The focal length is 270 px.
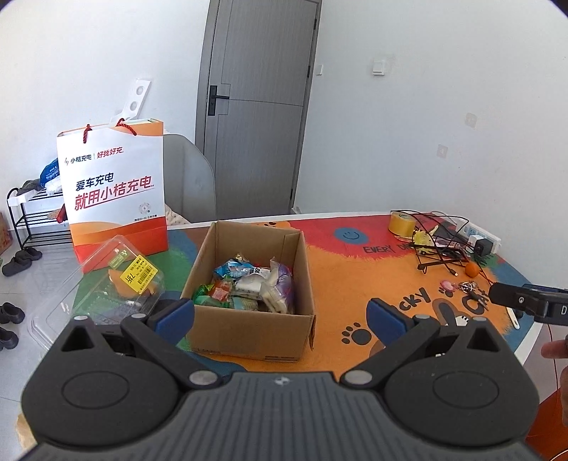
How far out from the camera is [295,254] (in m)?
0.460

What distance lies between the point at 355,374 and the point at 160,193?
48.4 centimetres

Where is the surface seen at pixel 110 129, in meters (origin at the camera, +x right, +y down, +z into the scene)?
(-0.284, -0.181, 0.347)

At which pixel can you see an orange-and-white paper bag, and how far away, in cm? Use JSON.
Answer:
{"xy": [114, 192], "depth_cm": 39.4}

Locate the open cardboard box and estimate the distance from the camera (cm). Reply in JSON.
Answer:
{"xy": [249, 330], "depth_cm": 28.9}

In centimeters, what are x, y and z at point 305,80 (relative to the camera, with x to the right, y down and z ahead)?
(20.0, -126.4, 185.3)

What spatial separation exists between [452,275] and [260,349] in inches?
20.52

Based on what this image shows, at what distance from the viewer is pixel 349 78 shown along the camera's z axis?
1.427 metres

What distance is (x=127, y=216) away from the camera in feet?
1.420

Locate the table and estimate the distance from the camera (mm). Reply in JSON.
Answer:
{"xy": [355, 273], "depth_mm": 535}

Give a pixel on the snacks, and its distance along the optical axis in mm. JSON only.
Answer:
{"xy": [249, 284], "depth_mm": 401}

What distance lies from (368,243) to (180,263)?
0.455 metres

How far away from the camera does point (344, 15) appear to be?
4.261 ft

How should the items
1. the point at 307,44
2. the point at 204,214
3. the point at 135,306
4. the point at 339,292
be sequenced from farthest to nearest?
the point at 307,44 > the point at 204,214 > the point at 339,292 > the point at 135,306

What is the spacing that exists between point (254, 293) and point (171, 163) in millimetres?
768

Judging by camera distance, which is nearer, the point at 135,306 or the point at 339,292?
the point at 135,306

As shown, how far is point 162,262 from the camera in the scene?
0.488 metres

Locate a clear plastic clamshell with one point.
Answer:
(107,294)

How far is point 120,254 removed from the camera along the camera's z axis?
0.341 meters

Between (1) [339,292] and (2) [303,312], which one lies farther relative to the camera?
(1) [339,292]

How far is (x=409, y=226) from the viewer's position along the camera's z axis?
697 millimetres

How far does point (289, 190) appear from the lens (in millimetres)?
2315
